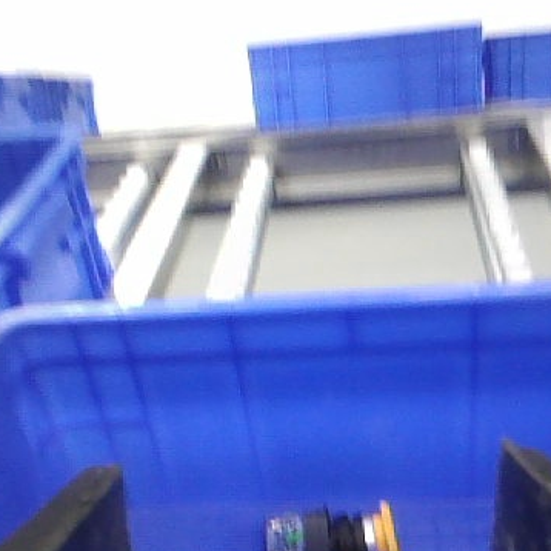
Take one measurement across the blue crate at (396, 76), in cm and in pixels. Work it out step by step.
Physical size ≈ 42.4 cm
Opposite edges: (252, 89), (481, 68)
Size in pixels = √((481 - 252)² + (89 - 68)²) = 230 px
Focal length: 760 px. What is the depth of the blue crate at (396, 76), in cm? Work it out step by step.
Depth = focal length · physical size / size in pixels = 760 · 42.4 / 230 = 140.1 cm
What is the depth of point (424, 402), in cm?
46.0
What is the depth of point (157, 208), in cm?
93.4
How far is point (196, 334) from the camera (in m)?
0.443
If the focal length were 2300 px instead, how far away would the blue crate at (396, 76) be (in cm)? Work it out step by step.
Depth = focal length · physical size / size in pixels = 2300 · 42.4 / 230 = 424.0 cm
